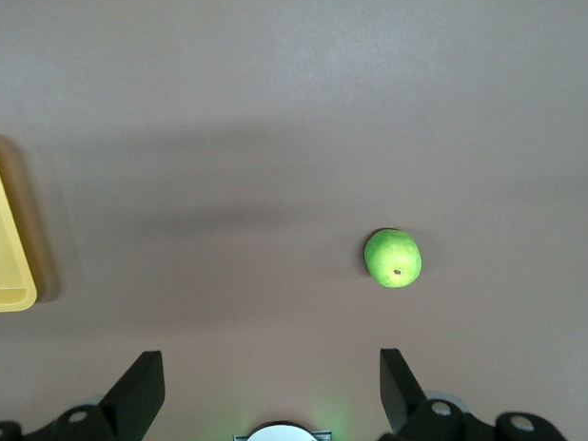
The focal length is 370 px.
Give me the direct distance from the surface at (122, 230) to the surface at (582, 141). 26.5 inches
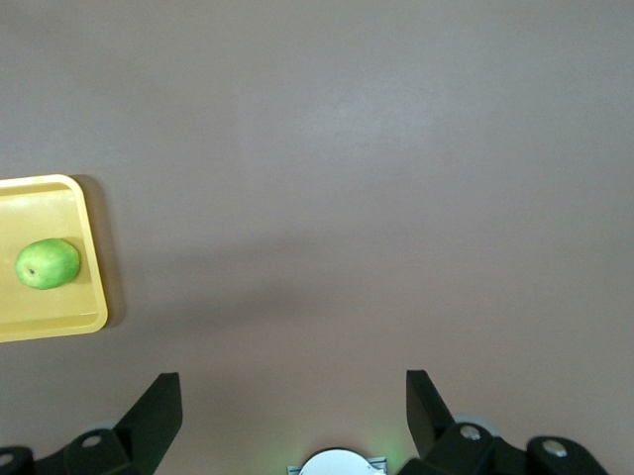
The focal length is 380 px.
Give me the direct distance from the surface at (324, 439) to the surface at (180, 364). 11.7 inches
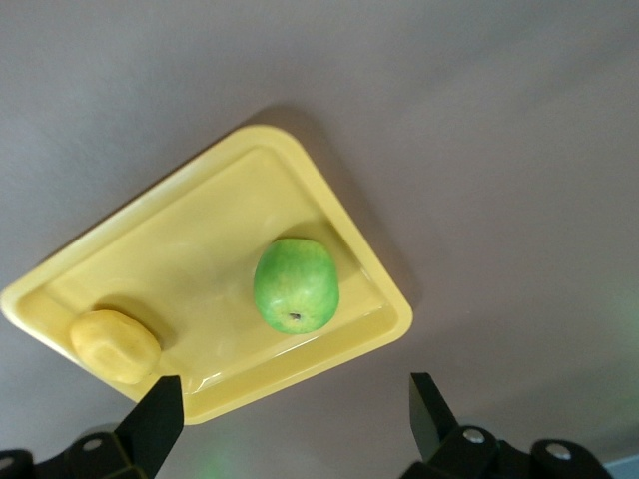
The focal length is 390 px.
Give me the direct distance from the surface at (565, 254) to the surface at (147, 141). 16.0 inches
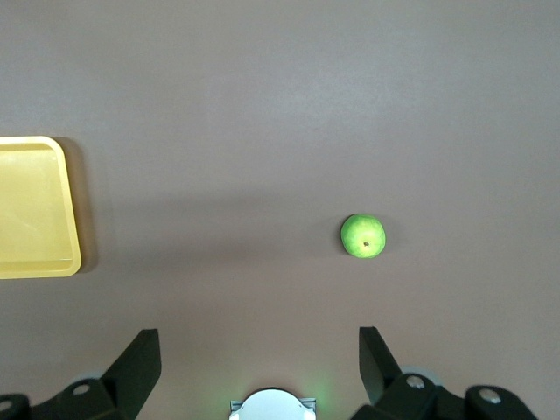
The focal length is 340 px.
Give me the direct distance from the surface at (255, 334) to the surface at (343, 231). 11.4 inches
